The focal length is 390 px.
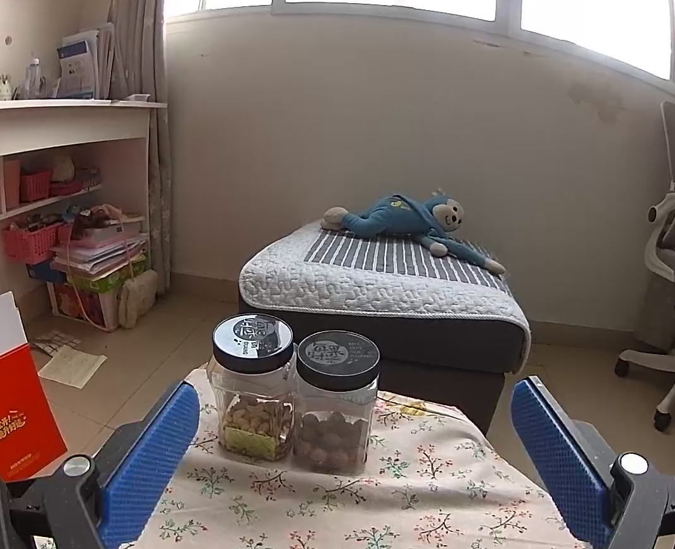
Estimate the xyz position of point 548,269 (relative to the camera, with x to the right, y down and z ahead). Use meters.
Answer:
(0.743, -0.017, 1.233)

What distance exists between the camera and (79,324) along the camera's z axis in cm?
115.6

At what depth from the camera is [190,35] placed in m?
1.15

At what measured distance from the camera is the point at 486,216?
3.980 ft

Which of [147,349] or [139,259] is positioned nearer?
[147,349]

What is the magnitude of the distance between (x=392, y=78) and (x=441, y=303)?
80.1cm

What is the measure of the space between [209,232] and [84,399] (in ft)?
2.48

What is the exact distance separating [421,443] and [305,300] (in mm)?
341

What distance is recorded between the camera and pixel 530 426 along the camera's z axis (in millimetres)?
94

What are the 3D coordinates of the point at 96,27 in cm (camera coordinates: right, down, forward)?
(-88.7, -89.1, 99.9)

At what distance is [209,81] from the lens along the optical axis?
3.925ft

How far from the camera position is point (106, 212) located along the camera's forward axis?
3.548 feet

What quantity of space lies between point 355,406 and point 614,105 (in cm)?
132.6

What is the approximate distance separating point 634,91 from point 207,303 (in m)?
1.77

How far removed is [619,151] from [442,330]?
102.4cm

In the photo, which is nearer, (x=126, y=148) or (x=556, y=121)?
(x=556, y=121)

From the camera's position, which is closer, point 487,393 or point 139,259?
point 487,393

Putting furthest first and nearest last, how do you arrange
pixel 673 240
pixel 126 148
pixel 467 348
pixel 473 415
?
1. pixel 126 148
2. pixel 673 240
3. pixel 473 415
4. pixel 467 348

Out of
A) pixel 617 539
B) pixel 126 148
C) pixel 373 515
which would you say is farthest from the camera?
pixel 126 148

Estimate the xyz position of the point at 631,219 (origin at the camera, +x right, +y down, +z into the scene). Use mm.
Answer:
(1063, -204, 1111)

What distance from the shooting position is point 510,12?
974mm

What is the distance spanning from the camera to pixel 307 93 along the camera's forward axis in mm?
1170

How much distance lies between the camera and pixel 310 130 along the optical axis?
1.21 meters
